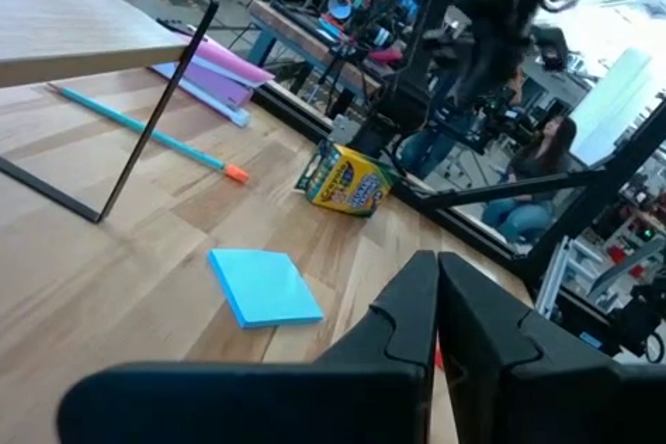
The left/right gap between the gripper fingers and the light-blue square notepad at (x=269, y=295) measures 0.117 metres to the left.
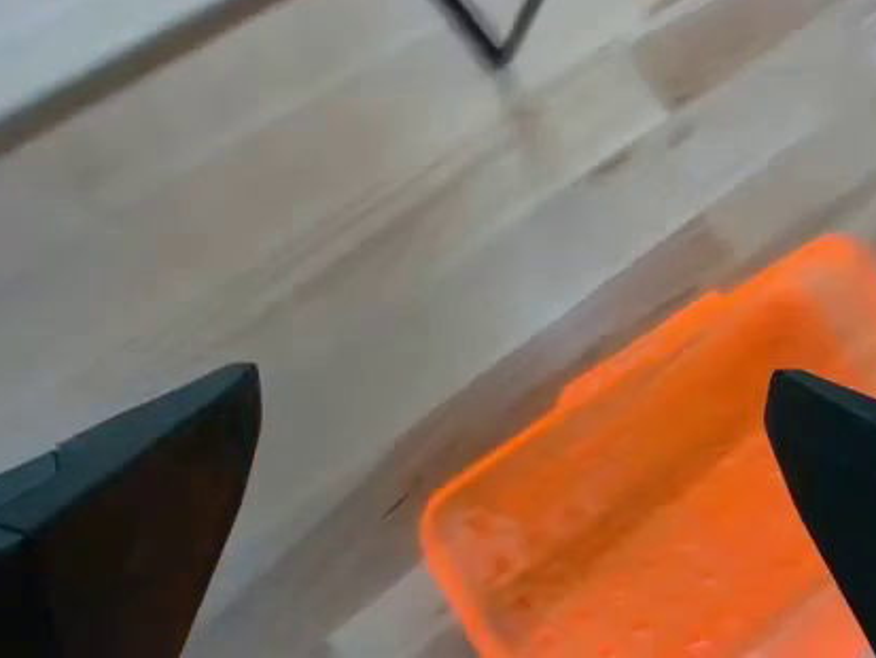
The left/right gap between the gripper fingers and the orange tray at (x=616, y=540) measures 0.049 metres to the right.
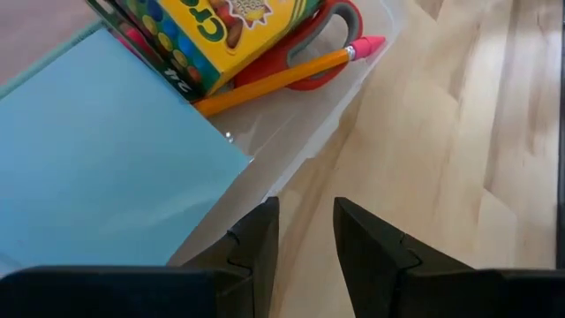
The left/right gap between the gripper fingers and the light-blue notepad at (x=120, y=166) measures 0.071 metres to the left.
